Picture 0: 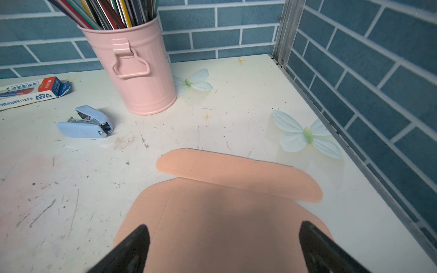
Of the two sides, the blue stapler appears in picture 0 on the left.
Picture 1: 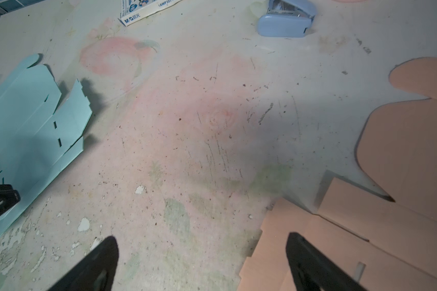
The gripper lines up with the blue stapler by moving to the right.
